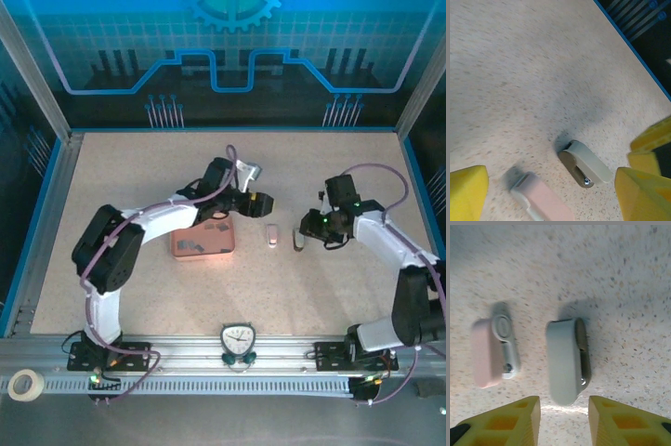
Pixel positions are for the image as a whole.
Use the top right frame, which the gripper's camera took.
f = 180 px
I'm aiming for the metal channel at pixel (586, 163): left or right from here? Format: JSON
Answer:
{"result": "right"}
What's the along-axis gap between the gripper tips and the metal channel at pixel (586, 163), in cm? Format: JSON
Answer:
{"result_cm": 9.7}
